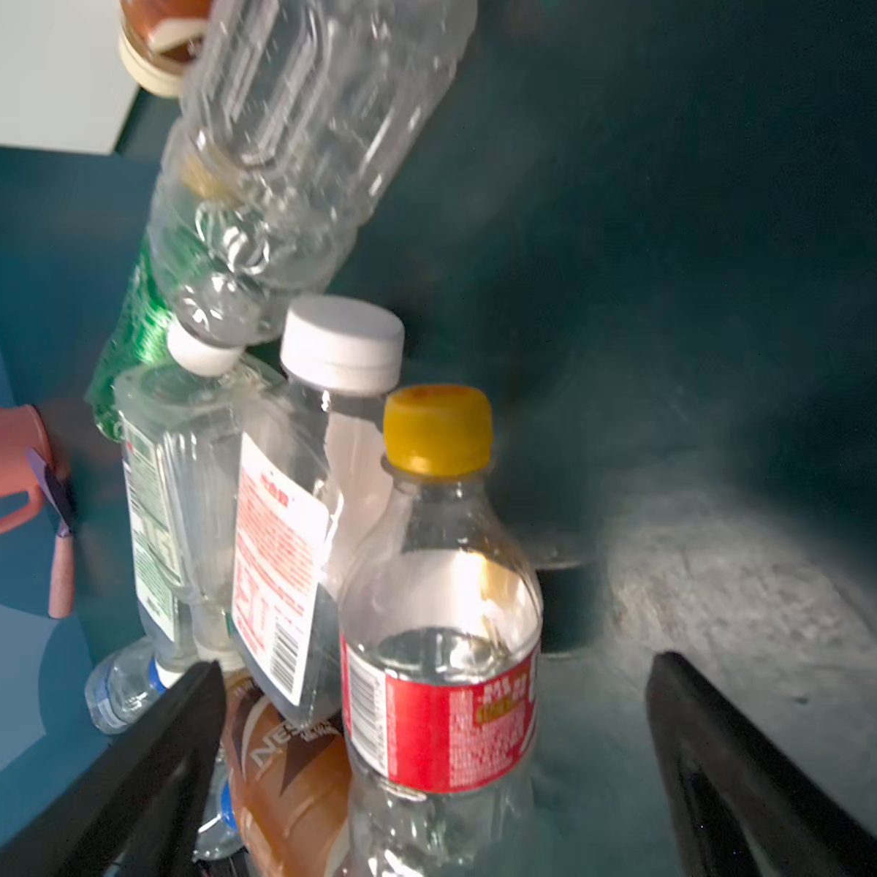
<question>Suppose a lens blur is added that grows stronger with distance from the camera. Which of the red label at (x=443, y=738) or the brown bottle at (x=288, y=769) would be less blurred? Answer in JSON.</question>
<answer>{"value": "the red label"}</answer>
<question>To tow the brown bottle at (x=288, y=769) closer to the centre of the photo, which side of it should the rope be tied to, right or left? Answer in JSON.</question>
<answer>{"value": "right"}</answer>
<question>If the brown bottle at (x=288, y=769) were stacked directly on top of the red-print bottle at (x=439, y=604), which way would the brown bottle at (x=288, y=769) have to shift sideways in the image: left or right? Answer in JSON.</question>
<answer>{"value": "right"}</answer>
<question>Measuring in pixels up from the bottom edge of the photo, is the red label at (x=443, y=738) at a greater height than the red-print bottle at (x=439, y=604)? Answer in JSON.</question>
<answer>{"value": "no"}</answer>
